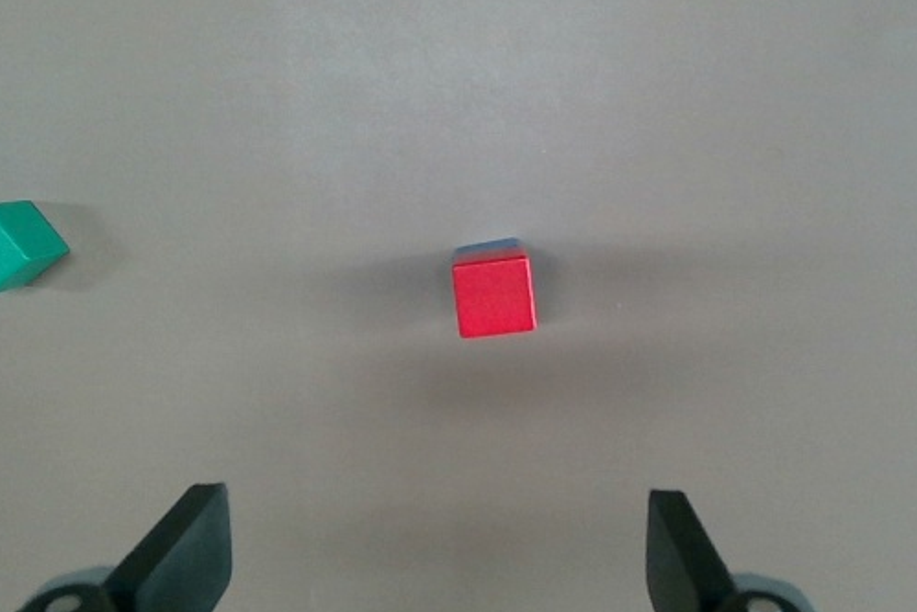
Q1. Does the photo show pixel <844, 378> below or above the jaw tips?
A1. above

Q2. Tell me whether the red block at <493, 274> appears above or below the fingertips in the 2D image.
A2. above

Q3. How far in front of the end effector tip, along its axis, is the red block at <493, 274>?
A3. 292 millimetres

